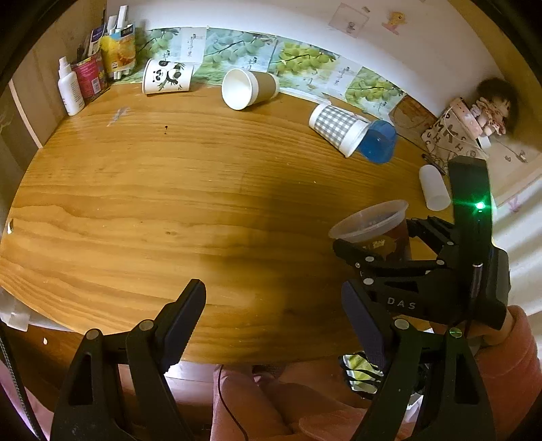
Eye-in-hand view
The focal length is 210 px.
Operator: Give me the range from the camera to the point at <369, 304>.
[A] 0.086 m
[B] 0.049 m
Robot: A
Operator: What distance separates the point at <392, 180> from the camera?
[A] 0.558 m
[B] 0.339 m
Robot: B
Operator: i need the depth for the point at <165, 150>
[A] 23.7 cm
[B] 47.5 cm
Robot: A
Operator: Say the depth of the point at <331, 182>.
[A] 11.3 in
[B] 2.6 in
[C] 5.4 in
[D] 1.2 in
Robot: A
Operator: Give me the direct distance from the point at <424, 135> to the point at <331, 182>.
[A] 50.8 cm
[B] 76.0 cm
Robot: A
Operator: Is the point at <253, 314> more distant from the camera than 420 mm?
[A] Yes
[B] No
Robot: B
